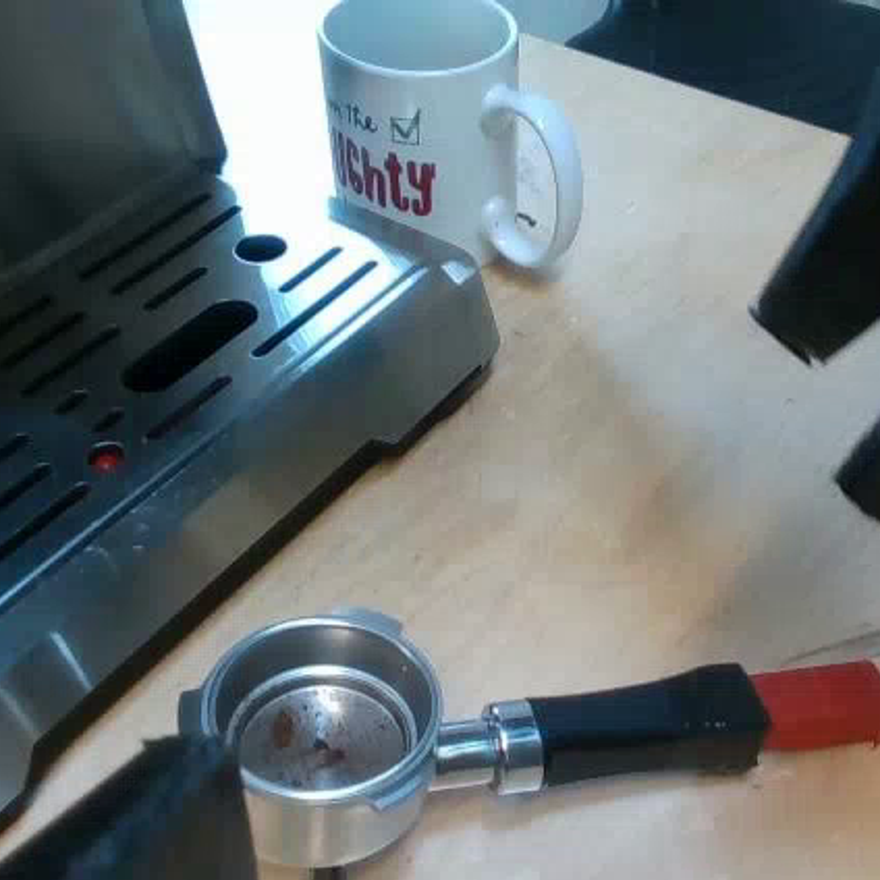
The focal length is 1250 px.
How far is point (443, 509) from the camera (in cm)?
45.8
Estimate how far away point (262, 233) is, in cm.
47.2
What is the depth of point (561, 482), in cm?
47.2
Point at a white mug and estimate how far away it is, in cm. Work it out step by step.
Location: (436, 125)
Edge pixels: (331, 136), (571, 136)
Size in the image = 571 - 331 = 240 px
True size ≈ 10.4 cm
Depth = focal length * true size / size in the image = 1250 * 10.4 / 240 = 54.2 cm
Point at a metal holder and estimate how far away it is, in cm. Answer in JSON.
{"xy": [328, 727], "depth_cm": 33.7}
